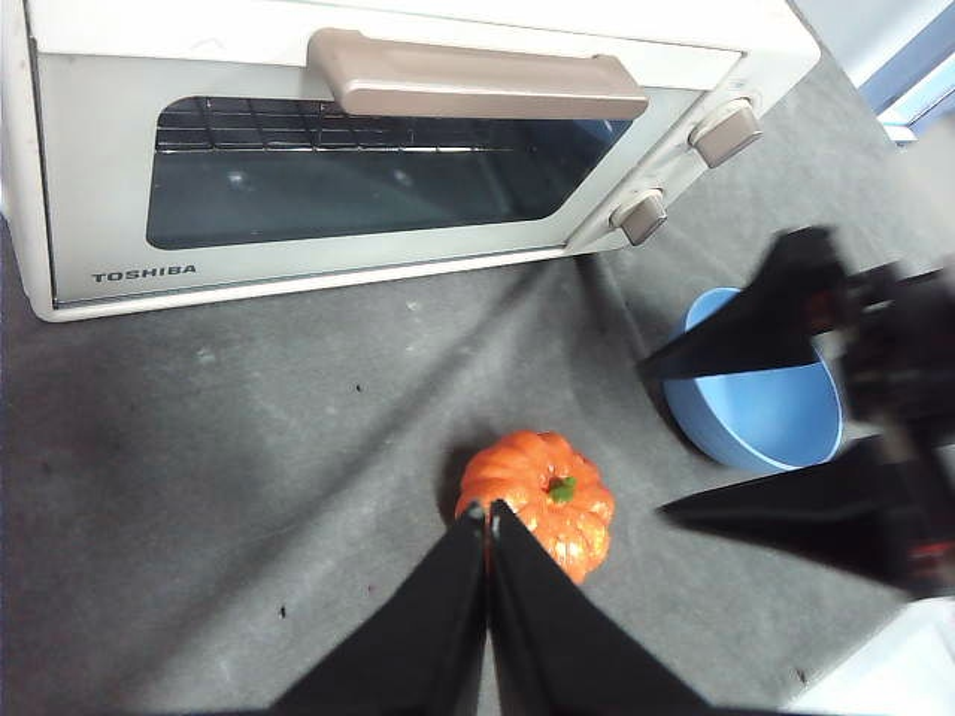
[INFO] horizontal and vertical fingertip correction for the pumpkin near (539, 500): Right: 2.6 centimetres / down: 11.7 centimetres.
[INFO] TCP to the pumpkin near (539, 500) along tool axis: 18.3 centimetres.
